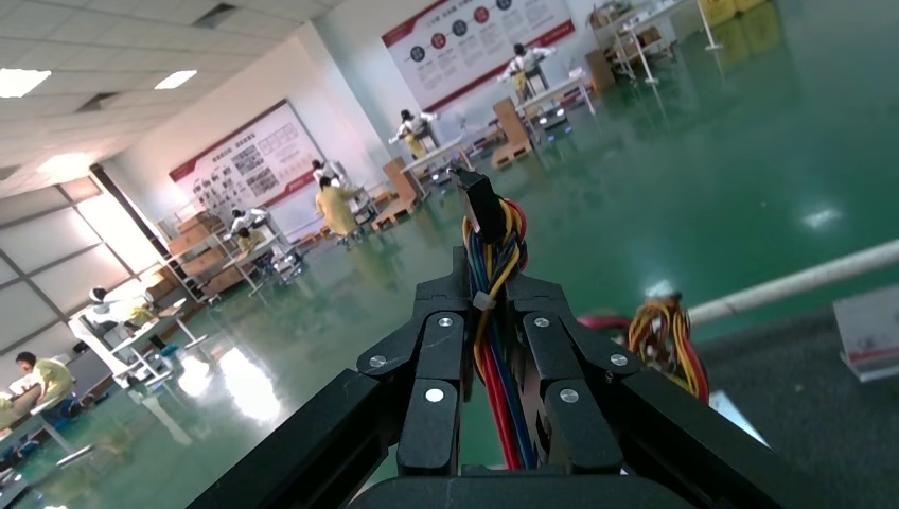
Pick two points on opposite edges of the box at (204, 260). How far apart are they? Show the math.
Real size ≈ 71.5 cm
Endpoints: (184, 270), (224, 252)
Size in pixels = √((224 − 184)² + (270 − 252)²) = 44 px
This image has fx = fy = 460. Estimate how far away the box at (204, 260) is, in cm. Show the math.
Depth = focal length × real size / size in pixels = 460 × 71.5 / 44 = 747.5 cm
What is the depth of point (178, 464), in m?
3.478
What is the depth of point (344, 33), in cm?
725.9
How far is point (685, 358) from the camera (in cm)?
42.8
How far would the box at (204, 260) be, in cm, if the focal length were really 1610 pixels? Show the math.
Depth = focal length × real size / size in pixels = 1610 × 71.5 / 44 = 2616.2 cm
